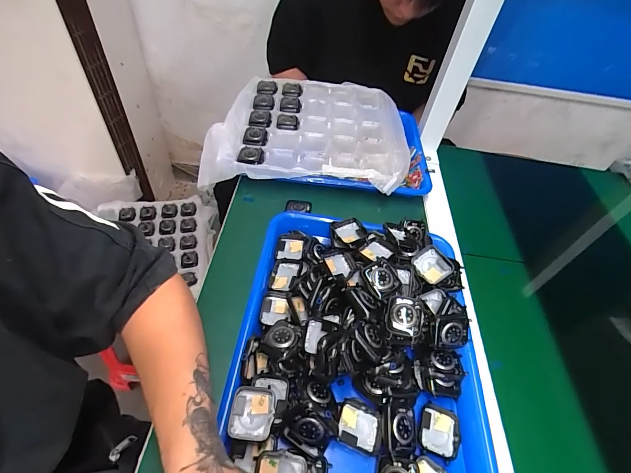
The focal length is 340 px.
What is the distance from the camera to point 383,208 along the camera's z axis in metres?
0.532

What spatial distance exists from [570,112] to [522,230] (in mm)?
631

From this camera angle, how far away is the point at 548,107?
1.147 meters

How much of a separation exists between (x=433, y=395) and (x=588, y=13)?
115.5cm

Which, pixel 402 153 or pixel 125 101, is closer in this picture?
pixel 402 153

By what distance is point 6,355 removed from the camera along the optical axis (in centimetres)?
24.6

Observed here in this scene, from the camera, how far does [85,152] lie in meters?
1.020

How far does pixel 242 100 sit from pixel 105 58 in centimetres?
65.4

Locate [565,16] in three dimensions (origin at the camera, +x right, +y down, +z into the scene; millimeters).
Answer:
(684, -602, 934)

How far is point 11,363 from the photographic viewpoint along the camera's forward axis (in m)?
0.251

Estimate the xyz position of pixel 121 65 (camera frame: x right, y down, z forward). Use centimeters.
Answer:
(-60.1, -53.1, 106.4)

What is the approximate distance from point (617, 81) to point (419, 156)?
1073mm

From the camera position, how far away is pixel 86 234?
0.296m

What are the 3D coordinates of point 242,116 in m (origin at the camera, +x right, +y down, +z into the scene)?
(-0.126, -0.206, 0.588)

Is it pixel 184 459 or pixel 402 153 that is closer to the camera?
pixel 184 459

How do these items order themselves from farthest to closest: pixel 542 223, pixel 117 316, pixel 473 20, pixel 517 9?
pixel 517 9 → pixel 542 223 → pixel 473 20 → pixel 117 316

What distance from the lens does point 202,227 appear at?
0.852 m

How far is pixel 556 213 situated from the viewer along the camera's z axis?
75.8 cm

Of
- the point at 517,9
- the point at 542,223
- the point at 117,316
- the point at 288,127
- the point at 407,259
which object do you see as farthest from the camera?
the point at 517,9

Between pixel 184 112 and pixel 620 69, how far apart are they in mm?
1533

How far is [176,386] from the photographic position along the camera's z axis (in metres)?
0.265

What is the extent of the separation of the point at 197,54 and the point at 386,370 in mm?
1301

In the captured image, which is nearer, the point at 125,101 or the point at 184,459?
the point at 184,459
